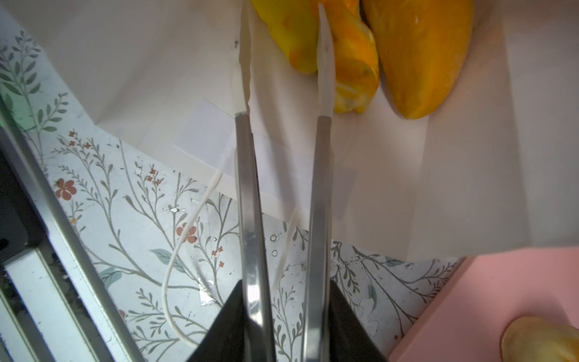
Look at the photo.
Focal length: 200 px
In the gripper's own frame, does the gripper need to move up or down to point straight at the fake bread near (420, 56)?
up
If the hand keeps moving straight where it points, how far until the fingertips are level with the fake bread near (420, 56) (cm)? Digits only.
10.1
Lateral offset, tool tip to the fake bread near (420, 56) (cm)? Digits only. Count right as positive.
9.6
